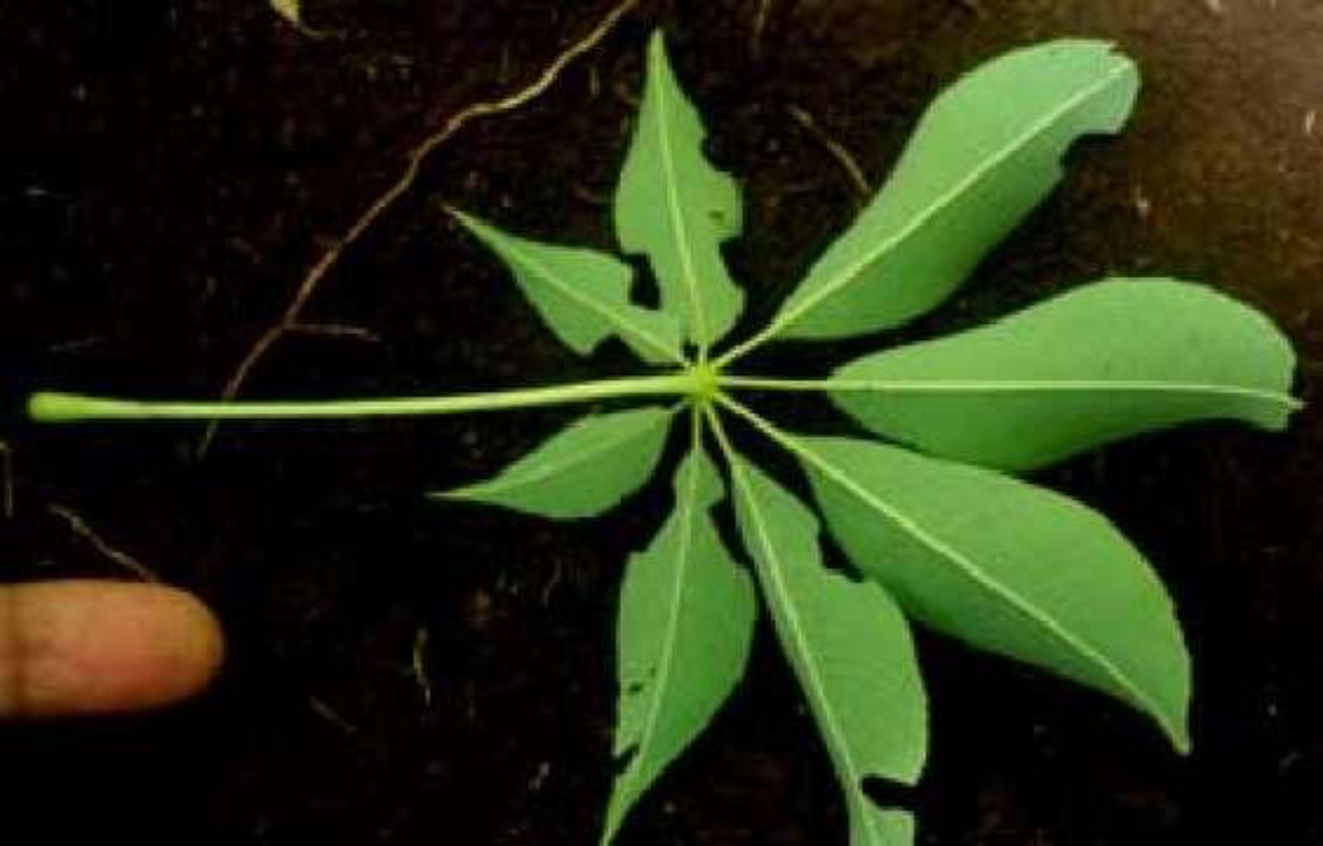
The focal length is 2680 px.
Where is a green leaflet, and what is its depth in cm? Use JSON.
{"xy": [1077, 374], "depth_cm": 31.0}
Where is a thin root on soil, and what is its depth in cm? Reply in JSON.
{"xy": [102, 544], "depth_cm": 34.3}
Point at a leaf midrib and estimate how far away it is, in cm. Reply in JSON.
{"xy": [1058, 384], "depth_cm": 31.0}
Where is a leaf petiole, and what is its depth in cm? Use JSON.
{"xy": [353, 405], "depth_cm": 32.3}
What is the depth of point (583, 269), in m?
0.322
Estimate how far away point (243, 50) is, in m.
0.342
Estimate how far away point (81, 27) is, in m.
0.342
